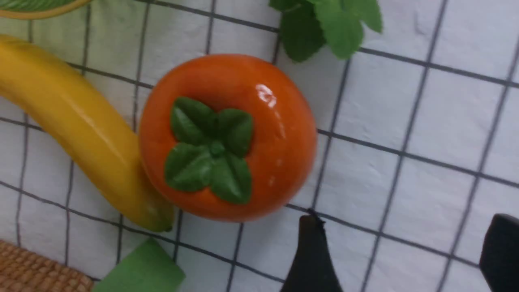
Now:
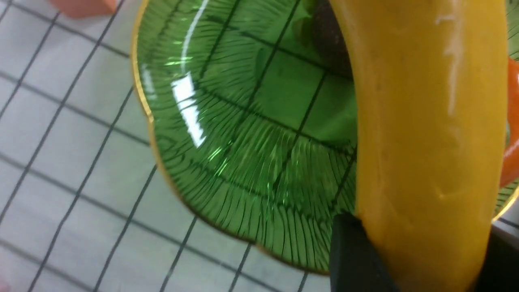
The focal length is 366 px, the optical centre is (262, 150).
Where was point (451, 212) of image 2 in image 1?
moved
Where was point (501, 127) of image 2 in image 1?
moved
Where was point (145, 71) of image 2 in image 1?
out of view
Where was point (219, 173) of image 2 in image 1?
out of view
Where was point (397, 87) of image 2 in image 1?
moved
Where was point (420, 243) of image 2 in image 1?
moved
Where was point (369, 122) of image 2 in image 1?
moved
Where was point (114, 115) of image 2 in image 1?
out of view
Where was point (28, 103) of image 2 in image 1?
out of view
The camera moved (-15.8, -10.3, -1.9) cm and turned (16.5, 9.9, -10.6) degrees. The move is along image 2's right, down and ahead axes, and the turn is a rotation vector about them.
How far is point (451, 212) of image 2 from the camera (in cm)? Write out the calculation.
In image 1: it moved, so can't triangulate
Depth by eye ≈ 7.7 cm
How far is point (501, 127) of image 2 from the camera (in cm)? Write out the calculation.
In image 1: it moved, so can't triangulate
Depth by eye ≈ 7.5 cm
